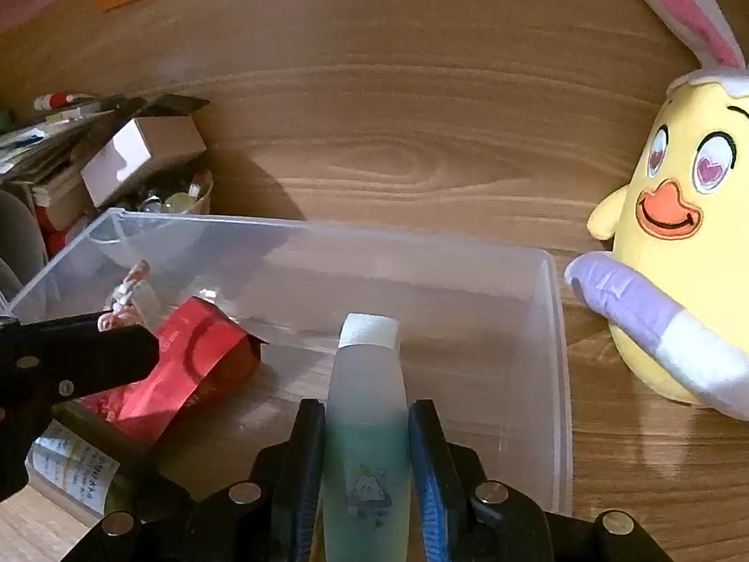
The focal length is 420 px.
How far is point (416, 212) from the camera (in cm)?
30.7
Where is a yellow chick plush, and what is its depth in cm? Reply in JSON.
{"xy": [707, 229], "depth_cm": 12.9}
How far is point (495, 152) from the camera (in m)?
0.26
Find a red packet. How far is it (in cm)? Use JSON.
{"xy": [205, 354], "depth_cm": 20.0}
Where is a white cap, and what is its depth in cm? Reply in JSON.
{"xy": [360, 327], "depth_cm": 19.4}
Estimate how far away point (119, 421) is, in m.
0.19
